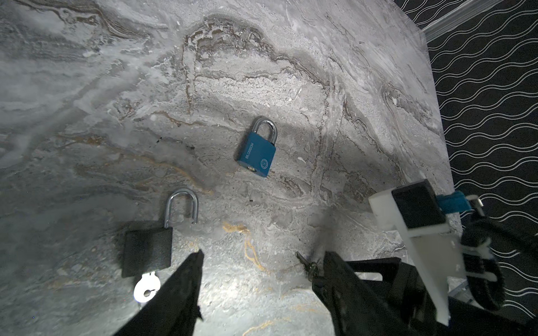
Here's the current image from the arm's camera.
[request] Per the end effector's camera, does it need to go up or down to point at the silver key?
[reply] down
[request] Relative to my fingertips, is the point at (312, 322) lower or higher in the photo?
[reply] lower
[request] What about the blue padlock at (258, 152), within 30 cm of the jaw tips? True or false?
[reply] true
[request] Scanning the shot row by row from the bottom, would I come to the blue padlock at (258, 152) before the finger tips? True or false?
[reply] false
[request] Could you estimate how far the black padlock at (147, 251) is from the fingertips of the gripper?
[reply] 9.8 cm
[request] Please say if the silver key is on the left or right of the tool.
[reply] left
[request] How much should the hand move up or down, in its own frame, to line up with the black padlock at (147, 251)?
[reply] down: 3.3 cm
